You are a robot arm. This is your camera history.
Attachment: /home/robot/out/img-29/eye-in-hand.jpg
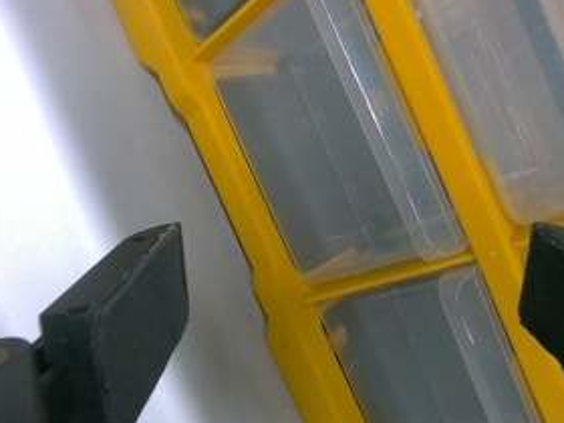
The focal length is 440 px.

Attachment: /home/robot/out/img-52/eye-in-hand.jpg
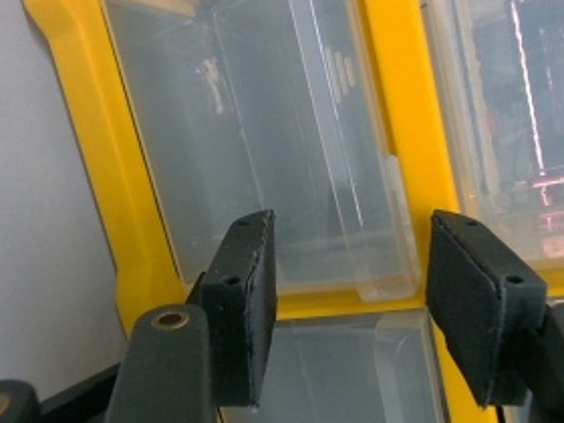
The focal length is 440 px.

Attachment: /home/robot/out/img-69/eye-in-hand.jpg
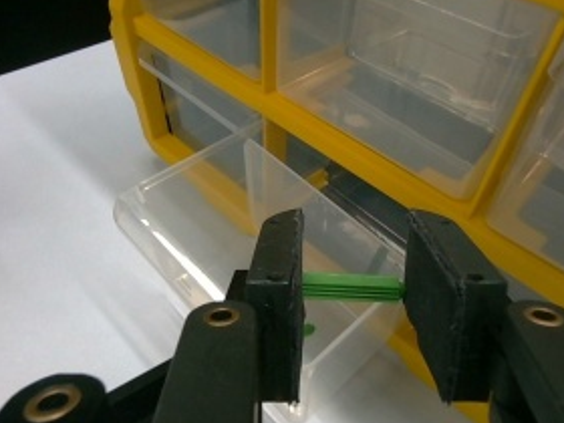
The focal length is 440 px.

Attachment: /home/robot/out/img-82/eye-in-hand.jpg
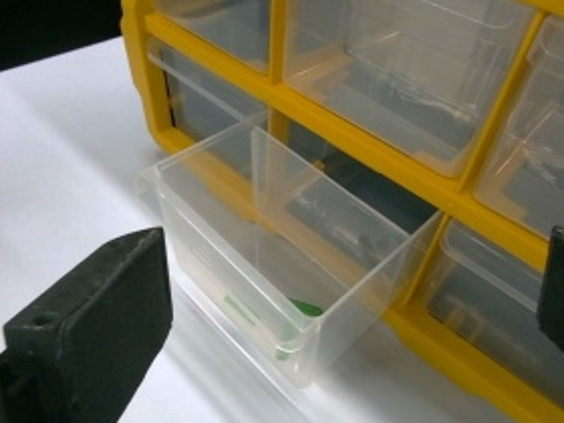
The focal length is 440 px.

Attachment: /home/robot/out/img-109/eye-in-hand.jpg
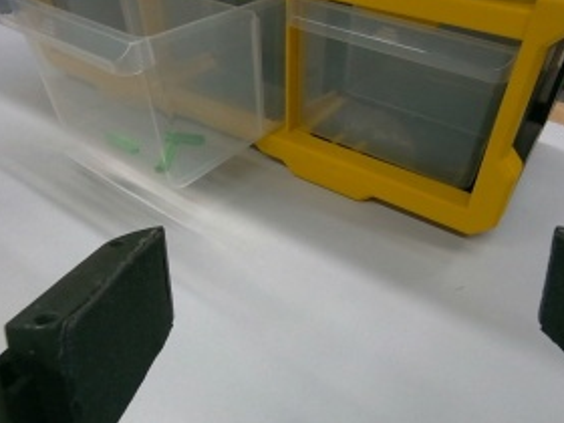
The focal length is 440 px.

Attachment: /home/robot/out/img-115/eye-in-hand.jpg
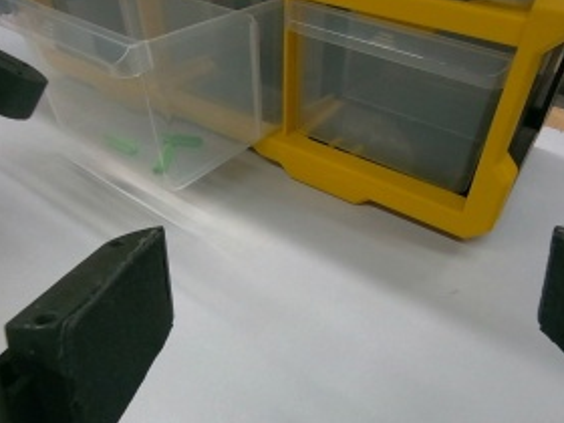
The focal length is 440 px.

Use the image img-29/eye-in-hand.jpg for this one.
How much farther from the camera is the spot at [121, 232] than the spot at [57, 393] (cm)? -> 11.1 cm
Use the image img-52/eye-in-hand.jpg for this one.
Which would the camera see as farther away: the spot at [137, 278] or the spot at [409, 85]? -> The spot at [137, 278]
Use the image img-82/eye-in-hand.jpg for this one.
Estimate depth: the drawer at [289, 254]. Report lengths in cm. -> 31.6 cm
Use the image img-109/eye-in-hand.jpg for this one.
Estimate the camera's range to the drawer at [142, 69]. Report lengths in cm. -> 18.3 cm
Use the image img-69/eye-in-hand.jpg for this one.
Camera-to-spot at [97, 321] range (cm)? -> 27.6 cm
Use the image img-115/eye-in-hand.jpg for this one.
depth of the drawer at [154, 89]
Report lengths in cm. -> 19.7 cm
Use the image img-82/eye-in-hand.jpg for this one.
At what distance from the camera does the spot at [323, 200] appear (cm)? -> 24.2 cm
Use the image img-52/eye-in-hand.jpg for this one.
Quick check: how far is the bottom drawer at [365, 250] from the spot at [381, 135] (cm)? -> 2.9 cm
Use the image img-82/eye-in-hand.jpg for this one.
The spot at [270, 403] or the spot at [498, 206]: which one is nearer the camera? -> The spot at [498, 206]
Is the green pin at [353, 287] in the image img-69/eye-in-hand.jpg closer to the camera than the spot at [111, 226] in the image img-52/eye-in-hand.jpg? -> Yes
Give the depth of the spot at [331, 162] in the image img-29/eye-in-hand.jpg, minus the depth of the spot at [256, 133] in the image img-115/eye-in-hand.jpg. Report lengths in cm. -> -8.8 cm
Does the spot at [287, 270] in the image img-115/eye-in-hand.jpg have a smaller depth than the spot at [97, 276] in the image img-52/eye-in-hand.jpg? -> No
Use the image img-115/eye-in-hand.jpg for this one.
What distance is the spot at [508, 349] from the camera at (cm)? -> 18.3 cm
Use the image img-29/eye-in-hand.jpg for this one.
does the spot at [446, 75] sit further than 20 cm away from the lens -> No
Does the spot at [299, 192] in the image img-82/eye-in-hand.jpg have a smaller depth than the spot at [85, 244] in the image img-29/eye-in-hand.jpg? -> No
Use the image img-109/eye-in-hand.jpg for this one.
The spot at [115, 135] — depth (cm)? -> 24.8 cm
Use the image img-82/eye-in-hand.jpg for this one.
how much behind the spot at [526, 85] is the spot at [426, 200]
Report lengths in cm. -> 6.6 cm
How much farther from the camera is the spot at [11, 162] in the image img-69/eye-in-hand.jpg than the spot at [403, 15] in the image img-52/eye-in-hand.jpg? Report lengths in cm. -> 27.3 cm
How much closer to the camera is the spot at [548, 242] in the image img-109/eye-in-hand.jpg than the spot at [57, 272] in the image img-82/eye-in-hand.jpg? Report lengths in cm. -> 7.2 cm
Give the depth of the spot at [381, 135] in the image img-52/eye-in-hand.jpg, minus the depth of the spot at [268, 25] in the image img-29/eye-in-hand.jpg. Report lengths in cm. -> -6.9 cm
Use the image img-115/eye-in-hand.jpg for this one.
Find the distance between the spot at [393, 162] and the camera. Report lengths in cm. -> 24.7 cm
